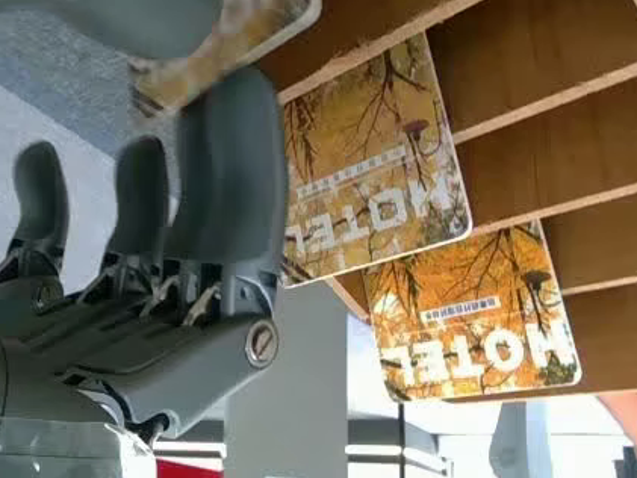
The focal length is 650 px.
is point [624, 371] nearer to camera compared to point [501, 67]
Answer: No
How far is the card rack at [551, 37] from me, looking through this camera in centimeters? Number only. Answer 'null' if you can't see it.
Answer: 16.3
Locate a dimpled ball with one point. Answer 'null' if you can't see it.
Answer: null
